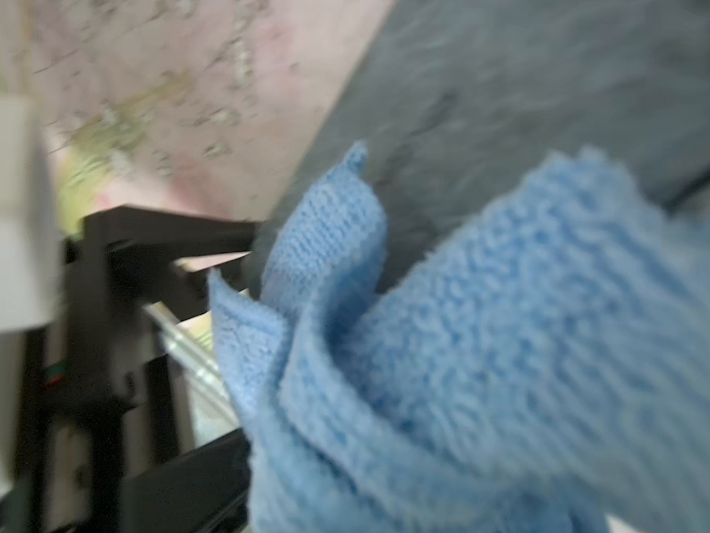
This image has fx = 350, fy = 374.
pixel 210,22 observed depth ... 14.3 cm
pixel 149,21/pixel 316,99 farther from lens ... Pixel 149,21
pixel 427,94 observed depth ... 8.0 cm
nearest to cam (pixel 66,112|pixel 162,123) ... Pixel 162,123
